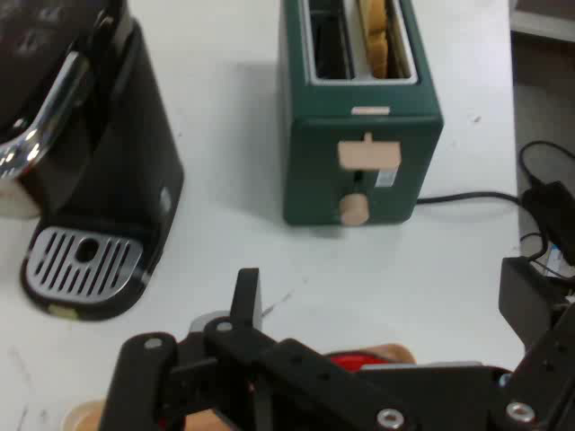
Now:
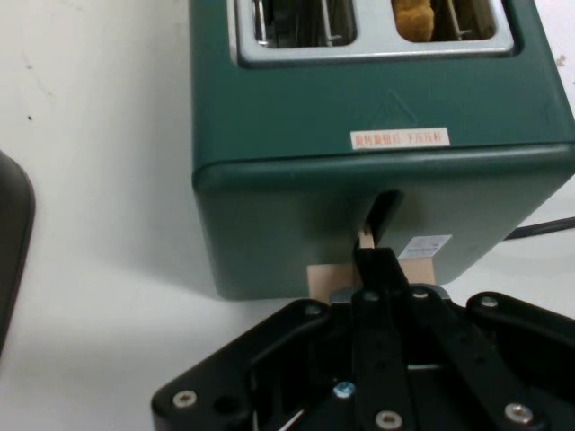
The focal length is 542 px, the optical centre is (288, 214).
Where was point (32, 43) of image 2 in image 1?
[181, 99]
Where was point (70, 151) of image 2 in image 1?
[203, 152]
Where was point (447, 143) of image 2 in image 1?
[389, 112]
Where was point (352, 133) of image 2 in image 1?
[353, 107]
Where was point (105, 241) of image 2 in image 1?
[223, 196]
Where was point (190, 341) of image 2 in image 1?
[269, 244]
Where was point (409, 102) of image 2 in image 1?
[375, 99]
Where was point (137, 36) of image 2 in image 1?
[238, 97]
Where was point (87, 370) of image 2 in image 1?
[215, 254]
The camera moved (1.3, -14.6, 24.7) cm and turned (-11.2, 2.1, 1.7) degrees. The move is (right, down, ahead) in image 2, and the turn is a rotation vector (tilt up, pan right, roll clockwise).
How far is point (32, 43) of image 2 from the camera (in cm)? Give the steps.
Same point in image 1: (181, 99)
Lens distortion: small
Without the rotation = (181, 99) rotated by (11.2, -2.1, -1.7) degrees = (147, -16)
Parallax in x = 147 - 32 = 115 px
Pixels from centre = 147 - 288 = -141 px
Depth = (focal length * move right - pixels from centre * move ahead) / parallax = (542 * 1.3 - (-141) * 24.7) / 115 = (704.6 - (-3482.7)) / 115 = 4187.3 / 115 = 36.4 cm
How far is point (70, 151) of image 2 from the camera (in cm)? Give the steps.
Same point in image 1: (203, 152)
Lens distortion: small
Without the rotation = (203, 152) rotated by (11.2, -2.1, -1.7) degrees = (175, 43)
Parallax in y = 43 - 151 = -108 px
Pixels from centre = 43 - 214 = -171 px
Depth = (focal length * move down - pixels from centre * move ahead) / parallax = (542 * (-14.6) - (-171) * 24.7) / (-108) = (-7913.2 - (-4223.7)) / (-108) = -3689.5 / (-108) = 34.2 cm
